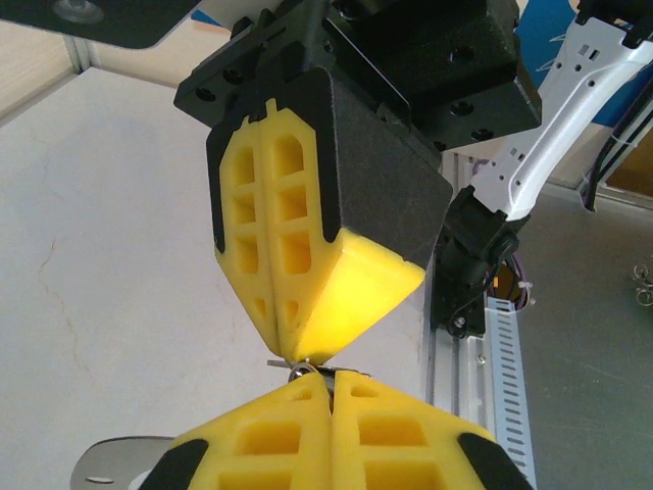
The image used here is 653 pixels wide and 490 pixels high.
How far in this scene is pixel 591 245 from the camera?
66.8 centimetres

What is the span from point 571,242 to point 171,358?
2.081 feet

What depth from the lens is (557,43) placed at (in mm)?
617

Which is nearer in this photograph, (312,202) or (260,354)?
(312,202)

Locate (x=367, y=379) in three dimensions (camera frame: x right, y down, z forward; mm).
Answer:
(9, 28, 85)

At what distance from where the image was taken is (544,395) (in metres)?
0.472

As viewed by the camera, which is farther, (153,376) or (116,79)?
(116,79)

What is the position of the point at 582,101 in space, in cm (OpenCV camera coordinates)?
(23.7, -13.3, 36.9)

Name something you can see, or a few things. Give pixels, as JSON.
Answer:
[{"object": "slotted cable duct", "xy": [500, 377]}, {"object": "hoop", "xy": [302, 371]}]

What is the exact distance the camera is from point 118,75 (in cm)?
79.3

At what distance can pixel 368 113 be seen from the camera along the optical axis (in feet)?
0.312

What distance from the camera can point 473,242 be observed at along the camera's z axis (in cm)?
47.4

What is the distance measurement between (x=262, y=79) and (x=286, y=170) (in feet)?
0.085

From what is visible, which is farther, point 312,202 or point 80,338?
point 80,338

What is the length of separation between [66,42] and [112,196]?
0.421 metres

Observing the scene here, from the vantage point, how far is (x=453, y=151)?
0.788 meters

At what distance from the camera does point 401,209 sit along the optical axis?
101 mm
